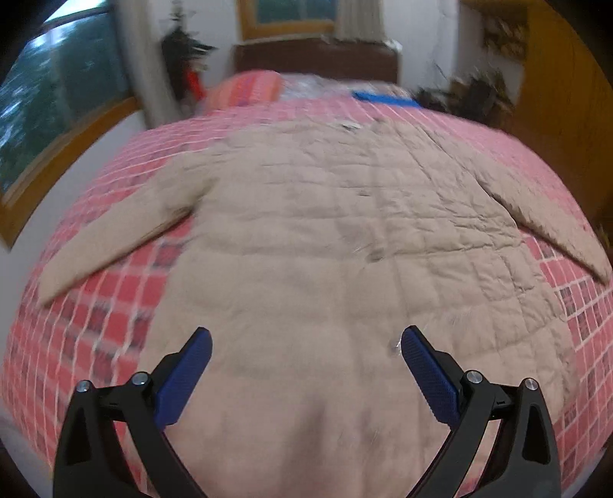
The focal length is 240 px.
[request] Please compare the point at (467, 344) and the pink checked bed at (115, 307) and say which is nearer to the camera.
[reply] the point at (467, 344)
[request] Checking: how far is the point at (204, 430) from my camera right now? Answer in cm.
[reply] 12.6 centimeters, roughly.
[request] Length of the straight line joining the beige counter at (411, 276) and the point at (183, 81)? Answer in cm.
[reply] I'd need a view that shows the beige counter, and this one doesn't.
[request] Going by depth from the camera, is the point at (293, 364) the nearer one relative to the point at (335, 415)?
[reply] no
